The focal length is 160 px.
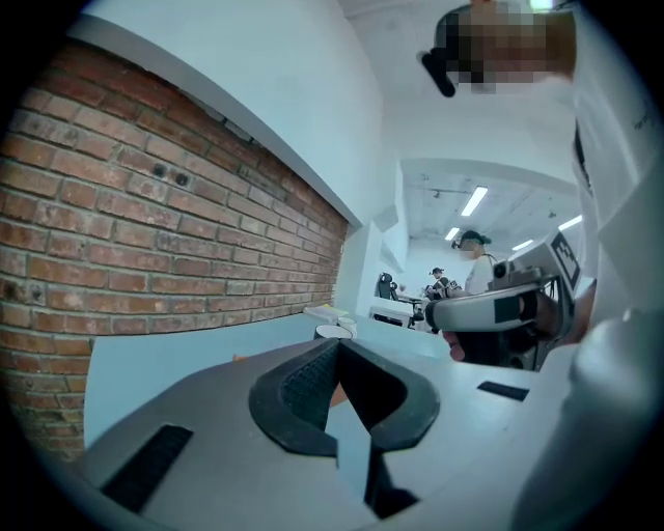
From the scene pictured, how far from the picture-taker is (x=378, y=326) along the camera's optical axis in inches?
35.32

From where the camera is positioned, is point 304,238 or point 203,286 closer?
point 203,286

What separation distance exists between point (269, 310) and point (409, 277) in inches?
201.21

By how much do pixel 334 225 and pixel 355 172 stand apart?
0.374m

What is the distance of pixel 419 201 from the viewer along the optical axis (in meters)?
3.384

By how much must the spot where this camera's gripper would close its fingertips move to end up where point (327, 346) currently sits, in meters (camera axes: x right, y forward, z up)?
(-0.013, -0.013, -0.001)

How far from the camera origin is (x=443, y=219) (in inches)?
150.88

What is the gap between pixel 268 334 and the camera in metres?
0.530

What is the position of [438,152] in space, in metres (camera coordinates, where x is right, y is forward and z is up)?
(0.883, 1.036, 0.961)

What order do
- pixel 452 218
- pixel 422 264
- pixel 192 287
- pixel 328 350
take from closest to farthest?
pixel 328 350 < pixel 192 287 < pixel 452 218 < pixel 422 264

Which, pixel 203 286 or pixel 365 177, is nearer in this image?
pixel 203 286

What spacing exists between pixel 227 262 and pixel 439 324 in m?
0.582

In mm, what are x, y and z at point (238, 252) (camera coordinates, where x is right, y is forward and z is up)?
(-344, 504, 43)

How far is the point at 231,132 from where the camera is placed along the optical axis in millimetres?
373

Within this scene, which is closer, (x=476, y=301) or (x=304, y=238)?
(x=476, y=301)

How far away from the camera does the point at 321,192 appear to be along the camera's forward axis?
2.519 feet

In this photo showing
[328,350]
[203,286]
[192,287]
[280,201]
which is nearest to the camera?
[328,350]

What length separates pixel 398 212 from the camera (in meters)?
1.318

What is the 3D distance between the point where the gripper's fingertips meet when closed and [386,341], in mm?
677

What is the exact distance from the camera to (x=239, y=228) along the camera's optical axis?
0.493 metres

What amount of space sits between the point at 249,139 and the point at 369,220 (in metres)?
0.943

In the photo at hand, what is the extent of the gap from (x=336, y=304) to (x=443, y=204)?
3.667m

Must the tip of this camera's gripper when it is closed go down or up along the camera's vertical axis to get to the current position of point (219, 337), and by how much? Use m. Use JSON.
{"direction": "down", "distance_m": 0.180}

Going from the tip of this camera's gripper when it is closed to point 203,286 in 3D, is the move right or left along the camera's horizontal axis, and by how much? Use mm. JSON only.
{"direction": "left", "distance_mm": 421}

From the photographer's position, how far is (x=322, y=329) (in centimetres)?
30.3

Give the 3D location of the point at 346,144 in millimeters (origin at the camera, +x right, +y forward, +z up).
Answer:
(60, 766, 684)

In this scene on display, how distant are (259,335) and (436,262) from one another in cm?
550.2
